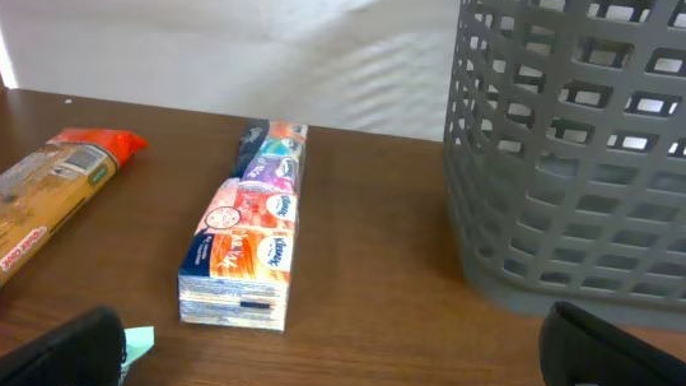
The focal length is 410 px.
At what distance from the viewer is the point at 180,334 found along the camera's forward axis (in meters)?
0.29

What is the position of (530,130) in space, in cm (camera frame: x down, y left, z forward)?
(-3.8, -11.4, 25.0)

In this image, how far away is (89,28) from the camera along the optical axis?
0.57 metres

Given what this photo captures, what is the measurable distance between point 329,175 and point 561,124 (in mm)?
297

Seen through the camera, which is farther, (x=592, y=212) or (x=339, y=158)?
(x=339, y=158)

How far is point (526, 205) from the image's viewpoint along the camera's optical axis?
0.28 m

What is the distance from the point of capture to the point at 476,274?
35.1cm

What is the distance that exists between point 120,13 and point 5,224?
361 millimetres

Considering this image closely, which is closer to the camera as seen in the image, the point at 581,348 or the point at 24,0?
the point at 581,348

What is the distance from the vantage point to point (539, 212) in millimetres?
274

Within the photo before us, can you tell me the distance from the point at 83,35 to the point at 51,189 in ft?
1.06

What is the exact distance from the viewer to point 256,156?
0.40 metres

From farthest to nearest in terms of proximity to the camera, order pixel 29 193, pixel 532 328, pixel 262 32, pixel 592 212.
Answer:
pixel 262 32, pixel 29 193, pixel 532 328, pixel 592 212

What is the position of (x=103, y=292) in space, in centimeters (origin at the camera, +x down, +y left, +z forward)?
(7.5, 18.1, 31.2)

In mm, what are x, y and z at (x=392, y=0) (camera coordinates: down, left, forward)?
(-245, -63, 519)

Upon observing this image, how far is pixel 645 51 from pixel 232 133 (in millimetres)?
480

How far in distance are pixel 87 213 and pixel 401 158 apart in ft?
1.21

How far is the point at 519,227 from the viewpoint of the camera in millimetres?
289

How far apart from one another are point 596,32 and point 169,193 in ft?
1.29

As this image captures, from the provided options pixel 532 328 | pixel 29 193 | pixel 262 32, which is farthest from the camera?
pixel 262 32

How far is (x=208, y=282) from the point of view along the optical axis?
27.2 cm

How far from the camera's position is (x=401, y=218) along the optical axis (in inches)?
17.25

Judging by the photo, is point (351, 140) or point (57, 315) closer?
point (57, 315)
